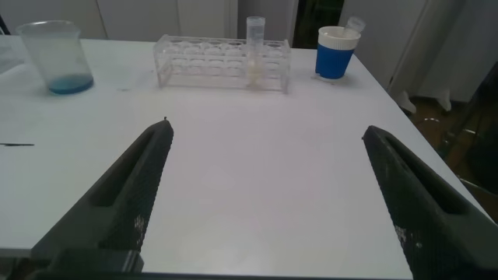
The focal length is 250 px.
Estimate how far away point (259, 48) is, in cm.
43.8
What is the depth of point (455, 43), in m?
1.571
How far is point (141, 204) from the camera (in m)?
0.090
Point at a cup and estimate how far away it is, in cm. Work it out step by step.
Position in the image: (338, 42)
Edge pixels: (335, 79), (340, 27)
Apparent span = sqrt((340 - 335)^2 + (79 - 27)^2) = 52 px
Physical span ≈ 10.2 cm
Distance from the camera = focal length * physical span / apparent span = 250 * 10.2 / 52 = 49.0 cm
